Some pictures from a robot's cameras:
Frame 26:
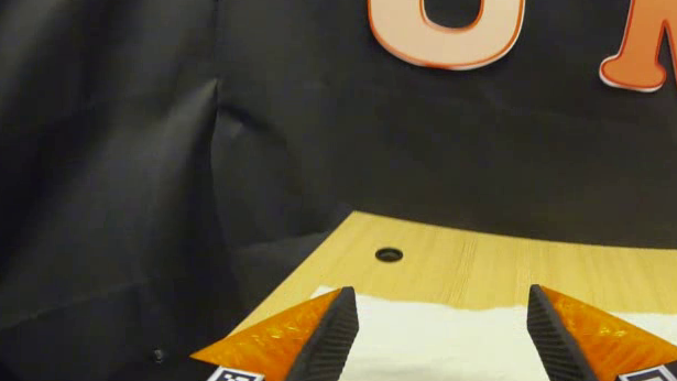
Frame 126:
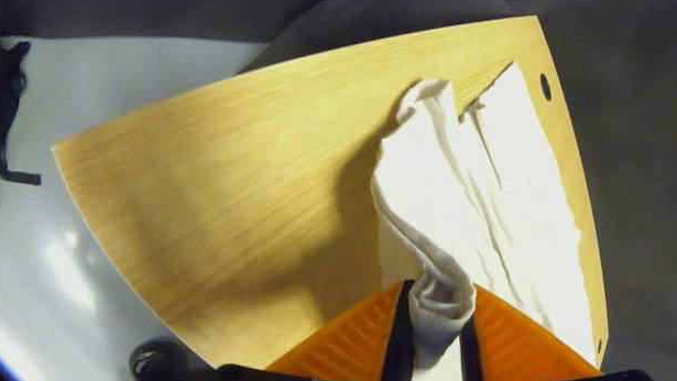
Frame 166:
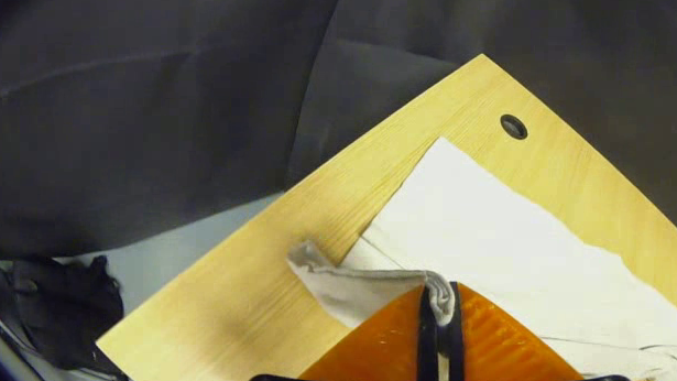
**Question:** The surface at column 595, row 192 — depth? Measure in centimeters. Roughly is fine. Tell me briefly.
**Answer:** 53 centimeters.

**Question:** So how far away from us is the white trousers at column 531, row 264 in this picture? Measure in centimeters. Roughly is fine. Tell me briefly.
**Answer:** Somewhere near 40 centimeters.

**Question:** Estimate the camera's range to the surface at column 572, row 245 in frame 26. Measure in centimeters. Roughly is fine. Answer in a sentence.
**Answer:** The surface at column 572, row 245 in frame 26 sits about 69 centimeters away.

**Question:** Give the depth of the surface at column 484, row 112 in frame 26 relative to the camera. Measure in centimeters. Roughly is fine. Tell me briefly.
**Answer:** Depth: 63 centimeters.

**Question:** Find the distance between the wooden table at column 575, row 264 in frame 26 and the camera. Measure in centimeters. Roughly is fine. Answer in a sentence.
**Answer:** Its depth is about 64 centimeters.

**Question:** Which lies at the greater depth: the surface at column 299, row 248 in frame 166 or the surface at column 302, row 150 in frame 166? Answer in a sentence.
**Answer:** I think the surface at column 302, row 150 in frame 166.

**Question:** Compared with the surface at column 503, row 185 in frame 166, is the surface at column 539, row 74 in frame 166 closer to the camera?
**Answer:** No

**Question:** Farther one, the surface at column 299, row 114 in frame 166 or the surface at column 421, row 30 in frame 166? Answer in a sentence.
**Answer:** I think the surface at column 299, row 114 in frame 166.

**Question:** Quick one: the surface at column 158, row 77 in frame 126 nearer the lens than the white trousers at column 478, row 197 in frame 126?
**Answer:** No

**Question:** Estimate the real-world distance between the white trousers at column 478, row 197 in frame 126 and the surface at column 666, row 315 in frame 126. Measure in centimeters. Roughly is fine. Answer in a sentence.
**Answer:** They're about 104 centimeters apart.

